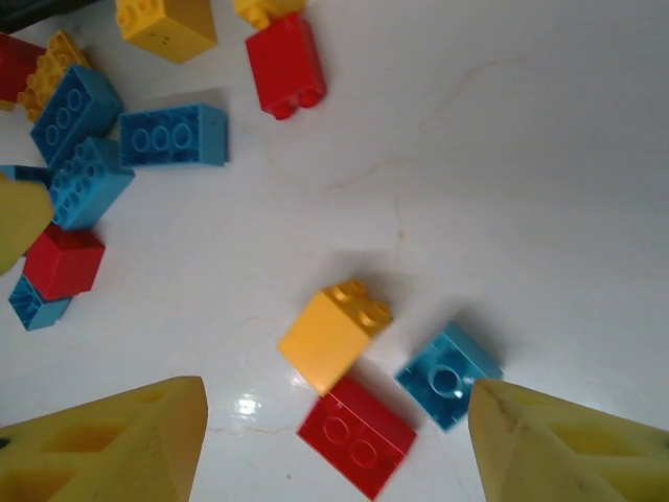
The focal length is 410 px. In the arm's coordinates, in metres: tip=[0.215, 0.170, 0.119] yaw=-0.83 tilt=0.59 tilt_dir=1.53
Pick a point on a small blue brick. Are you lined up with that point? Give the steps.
Small blue brick: pixel (448, 374)
Where the gripper would land: (435, 310)
Offset right in the picture ≈ 0.010 m
Offset up in the picture ≈ -0.023 m
Picture right, in the arm's axes = (cos(yaw), sin(yaw)) = (cos(-0.83), sin(-0.83)) = (0.675, -0.738)
Picture up, in the arm's axes = (-sin(yaw), cos(yaw)) = (0.738, 0.675)
Move = offset right × picture right + offset up × picture up = 0.010 × (0.675, -0.738) + (-0.023) × (0.738, 0.675) = (-0.010, -0.023) m
Goal = tip + move = (0.215, 0.170) + (-0.010, -0.023) = (0.205, 0.147) m
Length of the move = √((-0.010)² + (-0.023)²) = 0.025 m
Lined up (within 0.02 m)? 0.025 ≥ 0.02, so no
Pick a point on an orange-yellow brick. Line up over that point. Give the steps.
Orange-yellow brick: pixel (332, 335)
Where the gripper would land: (435, 310)
Offset right in the picture ≈ -0.038 m
Offset up in the picture ≈ -0.009 m
Picture right, in the arm's axes = (cos(yaw), sin(yaw)) = (cos(-0.83), sin(-0.83)) = (0.675, -0.738)
Picture up, in the arm's axes = (-sin(yaw), cos(yaw)) = (0.738, 0.675)
Move = offset right × picture right + offset up × picture up = -0.038 × (0.675, -0.738) + (-0.009) × (0.738, 0.675) = (-0.032, 0.022) m
Goal = tip + move = (0.215, 0.170) + (-0.032, 0.022) = (0.183, 0.192) m
Length of the move = √((-0.032)² + 0.022²) = 0.039 m
Lined up before the move (within 0.02 m)? 0.039 ≥ 0.02, so no
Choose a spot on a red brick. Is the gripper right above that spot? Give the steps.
Red brick: pixel (355, 435)
Where the gripper would land: (435, 310)
Offset right in the picture ≈ -0.031 m
Offset up in the picture ≈ -0.058 m
Picture right, in the arm's axes = (cos(yaw), sin(yaw)) = (cos(-0.83), sin(-0.83)) = (0.675, -0.738)
Picture up, in the arm's axes = (-sin(yaw), cos(yaw)) = (0.738, 0.675)
Move = offset right × picture right + offset up × picture up = -0.031 × (0.675, -0.738) + (-0.058) × (0.738, 0.675) = (-0.064, -0.016) m
Goal = tip + move = (0.215, 0.170) + (-0.064, -0.016) = (0.151, 0.154) m
Length of the move = √((-0.064)² + (-0.016)²) = 0.066 m
Lined up (within 0.02 m)? 0.066 ≥ 0.02, so no
